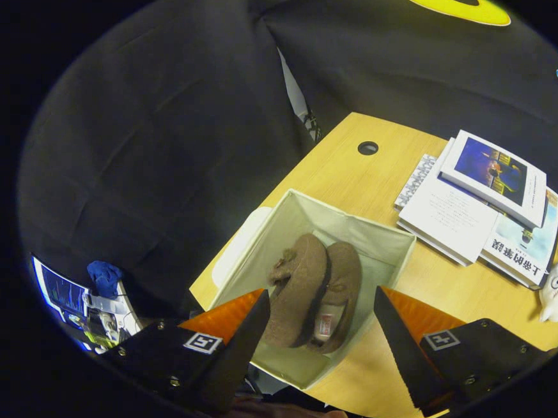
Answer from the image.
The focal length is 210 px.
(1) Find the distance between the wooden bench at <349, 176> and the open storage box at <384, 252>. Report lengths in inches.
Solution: Approximately 10.8 in.
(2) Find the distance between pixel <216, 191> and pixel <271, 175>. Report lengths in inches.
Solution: Approximately 11.9 in.
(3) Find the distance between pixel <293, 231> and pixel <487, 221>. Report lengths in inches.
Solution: Approximately 14.3 in.
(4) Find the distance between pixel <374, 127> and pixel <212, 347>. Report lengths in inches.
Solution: Approximately 27.9 in.
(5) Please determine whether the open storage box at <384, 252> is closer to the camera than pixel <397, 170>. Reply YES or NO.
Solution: YES.
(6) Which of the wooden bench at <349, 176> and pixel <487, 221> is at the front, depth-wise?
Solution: Pixel <487, 221>.
